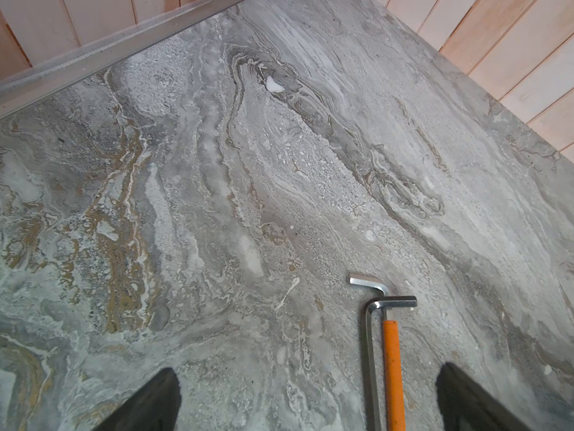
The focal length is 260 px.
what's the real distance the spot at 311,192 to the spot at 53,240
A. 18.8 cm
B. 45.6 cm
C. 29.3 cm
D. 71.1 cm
A. 18.8 cm

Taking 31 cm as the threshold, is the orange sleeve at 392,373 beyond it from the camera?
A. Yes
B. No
B. No

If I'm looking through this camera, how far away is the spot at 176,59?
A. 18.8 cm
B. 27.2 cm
B. 27.2 cm

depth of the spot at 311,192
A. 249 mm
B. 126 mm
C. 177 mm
A. 249 mm

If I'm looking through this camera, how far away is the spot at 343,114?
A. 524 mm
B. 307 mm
B. 307 mm

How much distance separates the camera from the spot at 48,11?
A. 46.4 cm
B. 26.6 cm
B. 26.6 cm

